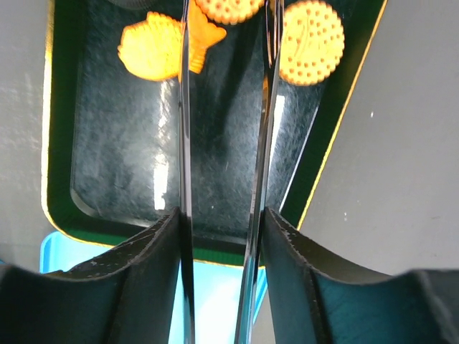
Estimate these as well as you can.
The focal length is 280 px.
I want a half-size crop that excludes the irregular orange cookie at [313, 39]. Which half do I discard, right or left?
right
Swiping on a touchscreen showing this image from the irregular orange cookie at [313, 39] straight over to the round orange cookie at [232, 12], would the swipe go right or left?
left
